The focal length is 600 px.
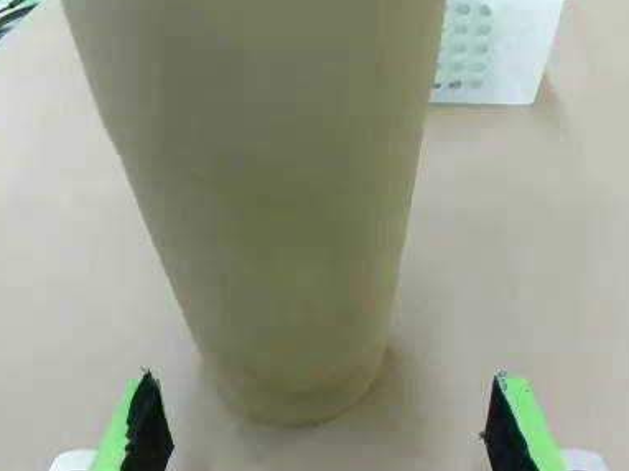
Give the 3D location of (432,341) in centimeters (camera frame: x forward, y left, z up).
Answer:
(21.8, -4.4, -4.0)

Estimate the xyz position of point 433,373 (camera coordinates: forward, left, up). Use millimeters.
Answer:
(208, -42, -49)

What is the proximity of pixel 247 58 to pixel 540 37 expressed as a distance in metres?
0.25

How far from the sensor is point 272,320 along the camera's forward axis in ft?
0.49

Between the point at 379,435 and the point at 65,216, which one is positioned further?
the point at 65,216

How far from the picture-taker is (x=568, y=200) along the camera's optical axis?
27.0cm

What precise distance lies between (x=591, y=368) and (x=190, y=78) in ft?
0.59

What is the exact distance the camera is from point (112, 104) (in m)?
0.11

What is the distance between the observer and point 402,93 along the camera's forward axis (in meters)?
0.12

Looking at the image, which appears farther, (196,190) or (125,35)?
(196,190)

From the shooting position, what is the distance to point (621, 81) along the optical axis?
1.140 ft

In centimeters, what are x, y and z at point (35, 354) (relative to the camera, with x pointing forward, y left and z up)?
(22.0, 11.2, -4.8)

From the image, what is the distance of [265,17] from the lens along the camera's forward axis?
0.294ft

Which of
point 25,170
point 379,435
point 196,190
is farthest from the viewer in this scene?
point 25,170

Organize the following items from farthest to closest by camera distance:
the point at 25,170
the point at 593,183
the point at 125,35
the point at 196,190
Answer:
the point at 25,170, the point at 593,183, the point at 196,190, the point at 125,35

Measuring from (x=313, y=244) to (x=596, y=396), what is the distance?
132mm

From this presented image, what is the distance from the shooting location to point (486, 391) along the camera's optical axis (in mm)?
201

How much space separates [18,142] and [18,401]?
0.609ft

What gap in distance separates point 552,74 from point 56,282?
31.1 centimetres

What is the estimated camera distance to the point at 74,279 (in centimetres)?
24.9

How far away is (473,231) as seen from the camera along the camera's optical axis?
25.8 centimetres

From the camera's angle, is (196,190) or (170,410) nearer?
(196,190)

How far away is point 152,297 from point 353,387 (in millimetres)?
96
